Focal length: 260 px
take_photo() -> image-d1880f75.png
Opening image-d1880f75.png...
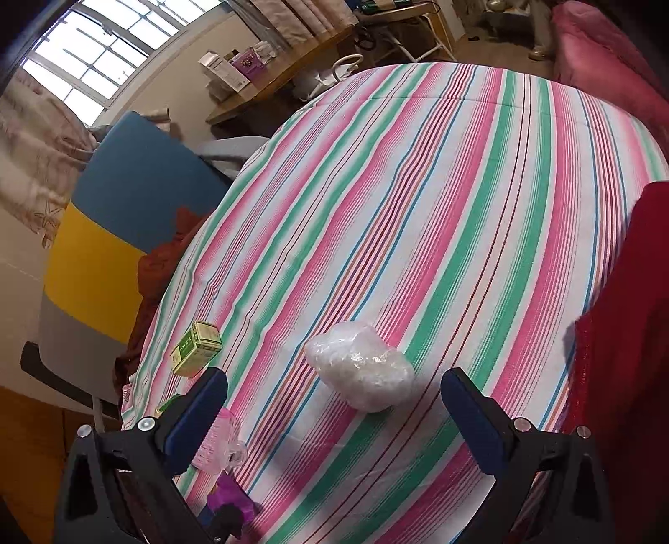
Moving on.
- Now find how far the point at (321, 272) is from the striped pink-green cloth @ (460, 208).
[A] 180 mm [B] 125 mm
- [B]
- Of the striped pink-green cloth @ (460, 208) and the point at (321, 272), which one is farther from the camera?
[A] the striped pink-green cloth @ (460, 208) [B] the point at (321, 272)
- [B]
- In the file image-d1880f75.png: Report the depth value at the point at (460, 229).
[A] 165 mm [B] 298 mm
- [A]
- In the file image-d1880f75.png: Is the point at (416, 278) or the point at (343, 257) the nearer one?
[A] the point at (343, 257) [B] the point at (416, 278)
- [B]
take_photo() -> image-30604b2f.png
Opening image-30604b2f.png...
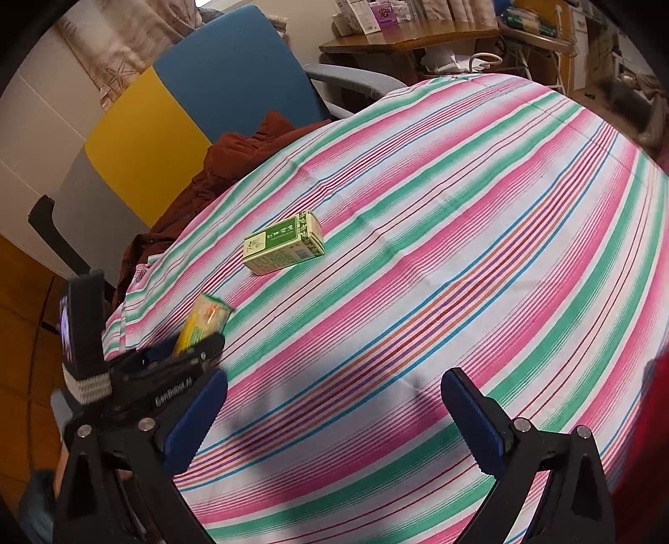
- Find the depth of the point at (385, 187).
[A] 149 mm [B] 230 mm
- [B]
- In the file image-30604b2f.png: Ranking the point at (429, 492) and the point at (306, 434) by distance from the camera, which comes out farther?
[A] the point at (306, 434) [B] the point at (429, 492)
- [A]
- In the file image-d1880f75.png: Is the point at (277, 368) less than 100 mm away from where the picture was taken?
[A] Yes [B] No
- [B]
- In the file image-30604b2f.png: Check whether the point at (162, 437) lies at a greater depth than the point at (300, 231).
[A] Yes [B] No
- [B]
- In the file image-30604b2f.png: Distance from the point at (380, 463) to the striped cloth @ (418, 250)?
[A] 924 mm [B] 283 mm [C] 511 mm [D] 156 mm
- [D]
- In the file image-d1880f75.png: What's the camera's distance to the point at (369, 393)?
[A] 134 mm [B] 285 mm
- [A]
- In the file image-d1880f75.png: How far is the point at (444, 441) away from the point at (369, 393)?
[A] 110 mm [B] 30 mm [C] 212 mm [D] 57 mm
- [D]
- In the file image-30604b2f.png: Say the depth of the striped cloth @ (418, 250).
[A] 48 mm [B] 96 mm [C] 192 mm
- [C]
